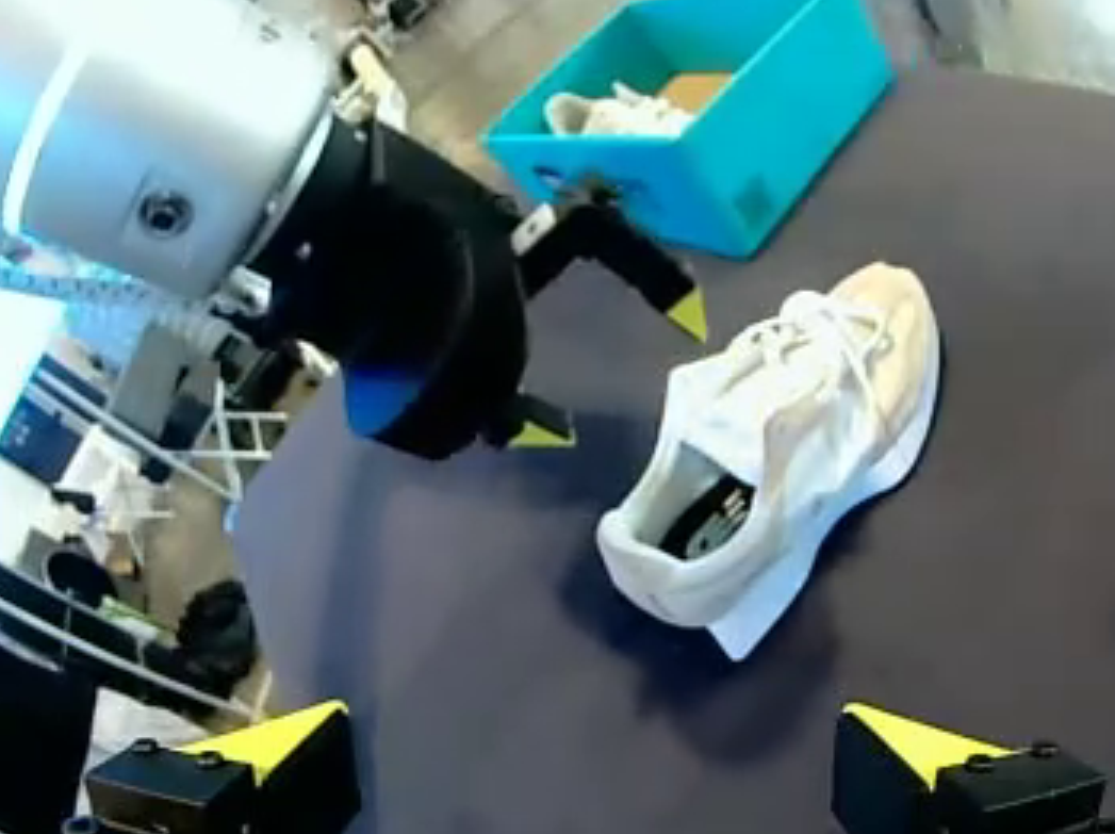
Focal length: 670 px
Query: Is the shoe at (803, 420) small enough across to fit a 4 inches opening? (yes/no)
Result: no
